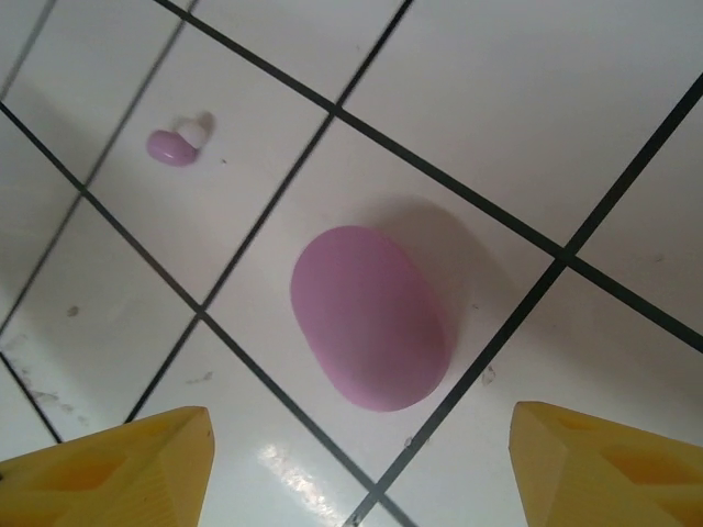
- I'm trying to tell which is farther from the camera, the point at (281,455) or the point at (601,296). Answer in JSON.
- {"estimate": "point at (281,455)"}
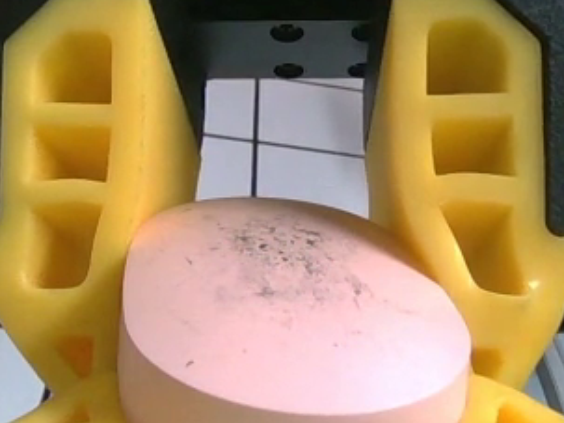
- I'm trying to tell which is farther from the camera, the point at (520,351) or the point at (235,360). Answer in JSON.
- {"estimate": "point at (520,351)"}
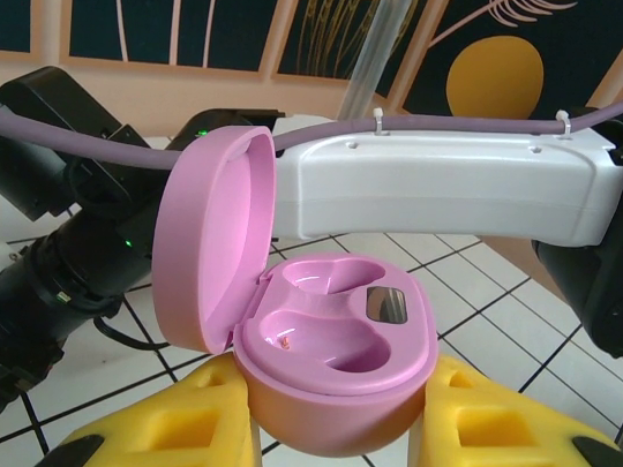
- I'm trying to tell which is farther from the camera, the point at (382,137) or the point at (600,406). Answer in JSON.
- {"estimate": "point at (600,406)"}
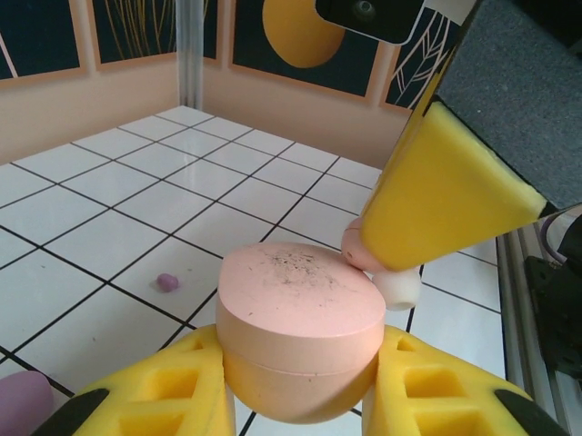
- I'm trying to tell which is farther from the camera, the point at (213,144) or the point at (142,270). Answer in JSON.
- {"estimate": "point at (213,144)"}
